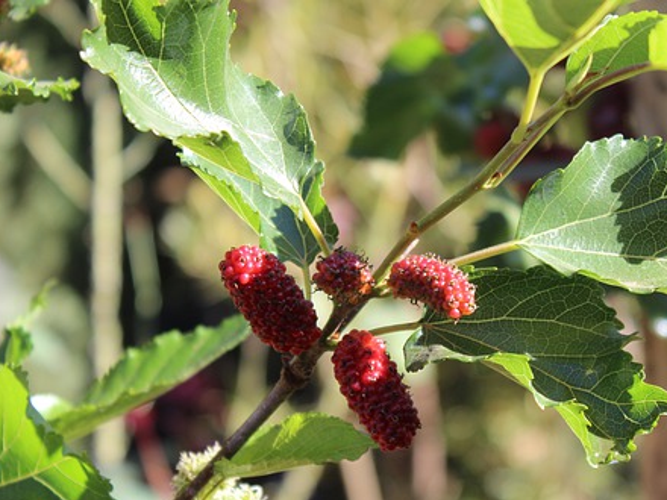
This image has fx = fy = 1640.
Estimate the distance from the camera to the young leaf at (x=554, y=355). Round it. Tell me briefly.
31 centimeters, roughly.

Now find how far the young leaf at (x=554, y=355) is from the red mulberry at (x=375, y=390). Round it. Tell me briefly.
Around 4 centimeters, point to point.

Could you estimate how far the red mulberry at (x=375, y=390) is from the camera? Round it. Tell me briefly.
31 centimeters from the camera.

how far away is the surface at (x=288, y=182) from the camera in this shot
Round it. Tell me briefly.
About 32 centimeters from the camera.

